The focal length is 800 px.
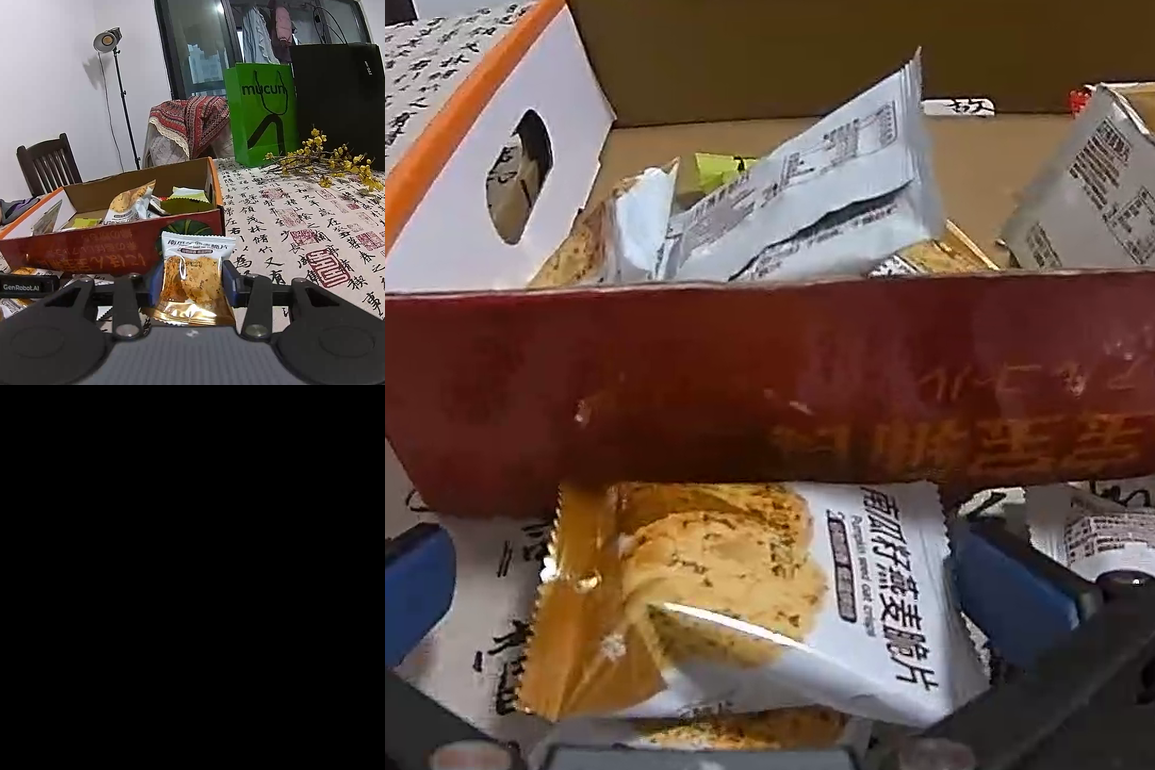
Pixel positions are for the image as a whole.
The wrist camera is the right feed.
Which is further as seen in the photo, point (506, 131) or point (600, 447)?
point (506, 131)

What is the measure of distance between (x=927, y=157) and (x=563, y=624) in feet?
0.346

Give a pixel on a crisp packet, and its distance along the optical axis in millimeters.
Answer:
[756,604], 127 millimeters

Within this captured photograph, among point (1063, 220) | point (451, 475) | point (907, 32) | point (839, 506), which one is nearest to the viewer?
point (839, 506)

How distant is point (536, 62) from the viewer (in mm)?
267

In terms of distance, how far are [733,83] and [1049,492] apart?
0.783ft

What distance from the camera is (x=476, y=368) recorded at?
148 mm

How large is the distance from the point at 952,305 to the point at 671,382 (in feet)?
0.179

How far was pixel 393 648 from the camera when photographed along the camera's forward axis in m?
0.110

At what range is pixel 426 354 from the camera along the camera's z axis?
0.146m

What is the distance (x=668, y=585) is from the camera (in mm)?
128

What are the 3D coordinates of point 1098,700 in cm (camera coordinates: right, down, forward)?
(3.5, 3.3, 7.4)

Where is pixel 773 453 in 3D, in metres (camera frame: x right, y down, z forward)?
(0.001, 0.014, 0.166)

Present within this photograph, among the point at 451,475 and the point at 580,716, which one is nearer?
the point at 580,716

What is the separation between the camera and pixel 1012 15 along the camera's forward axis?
0.311 m

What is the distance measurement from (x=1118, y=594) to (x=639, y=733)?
81 millimetres

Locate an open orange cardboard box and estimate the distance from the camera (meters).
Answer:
(926, 371), 0.148 meters

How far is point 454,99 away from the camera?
0.210m

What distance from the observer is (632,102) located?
1.117 ft
